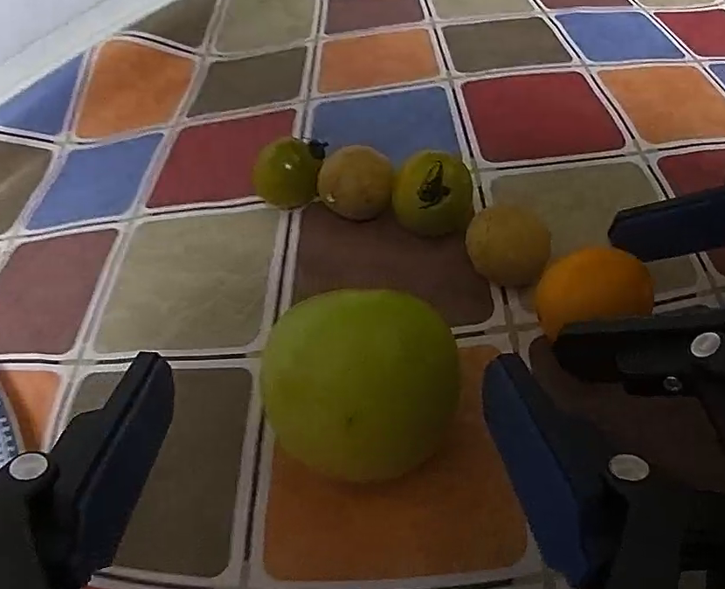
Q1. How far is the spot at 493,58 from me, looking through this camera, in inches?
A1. around 10.4 in

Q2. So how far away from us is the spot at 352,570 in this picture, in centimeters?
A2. around 12.4 cm

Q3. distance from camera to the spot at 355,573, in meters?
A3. around 0.123 m

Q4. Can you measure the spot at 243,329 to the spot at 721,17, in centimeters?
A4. around 36.1 cm

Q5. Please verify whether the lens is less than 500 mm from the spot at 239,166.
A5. yes

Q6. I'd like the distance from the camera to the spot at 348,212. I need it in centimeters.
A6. around 19.3 cm

